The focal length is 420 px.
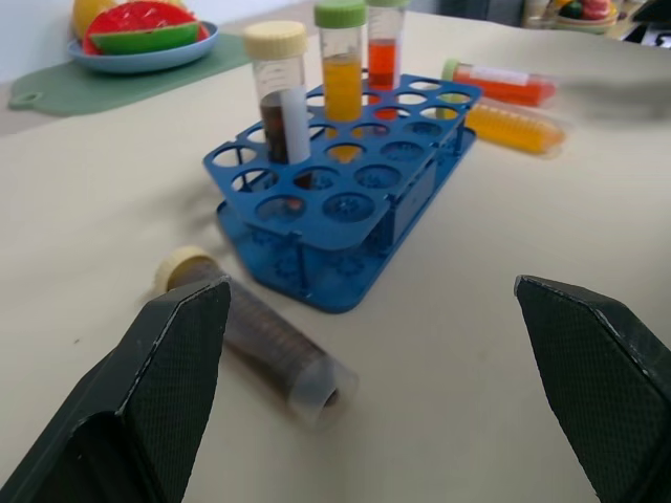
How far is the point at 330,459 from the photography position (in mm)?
161

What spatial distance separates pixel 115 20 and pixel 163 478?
0.61 meters

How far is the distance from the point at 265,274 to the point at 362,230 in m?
0.07

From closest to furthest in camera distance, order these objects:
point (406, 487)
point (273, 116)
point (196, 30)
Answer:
point (406, 487), point (273, 116), point (196, 30)

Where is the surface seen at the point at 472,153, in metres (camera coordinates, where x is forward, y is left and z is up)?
(0.346, -0.115, 0.084)

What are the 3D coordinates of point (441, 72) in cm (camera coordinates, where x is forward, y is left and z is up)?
(45.1, -11.6, 19.9)

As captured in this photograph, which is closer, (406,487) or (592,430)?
(592,430)

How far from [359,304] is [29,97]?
0.50 metres

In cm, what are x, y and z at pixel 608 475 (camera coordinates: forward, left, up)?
(6.9, -4.6, -3.7)

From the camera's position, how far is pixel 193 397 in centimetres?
7.8

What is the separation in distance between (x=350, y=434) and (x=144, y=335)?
0.409 ft

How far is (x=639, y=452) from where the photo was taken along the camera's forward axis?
0.201ft

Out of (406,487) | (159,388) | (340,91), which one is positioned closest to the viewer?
(159,388)

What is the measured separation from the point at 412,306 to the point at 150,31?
0.47m

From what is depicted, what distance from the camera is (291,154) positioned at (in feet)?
0.83

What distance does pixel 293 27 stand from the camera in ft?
0.70

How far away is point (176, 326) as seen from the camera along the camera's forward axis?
72 millimetres

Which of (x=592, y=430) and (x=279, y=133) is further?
(x=279, y=133)

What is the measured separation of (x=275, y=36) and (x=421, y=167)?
11.1cm

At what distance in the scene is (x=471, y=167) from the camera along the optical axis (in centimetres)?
33.0

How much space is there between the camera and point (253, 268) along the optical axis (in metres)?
0.24

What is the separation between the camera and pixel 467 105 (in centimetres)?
31.3

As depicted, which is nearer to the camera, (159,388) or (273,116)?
(159,388)
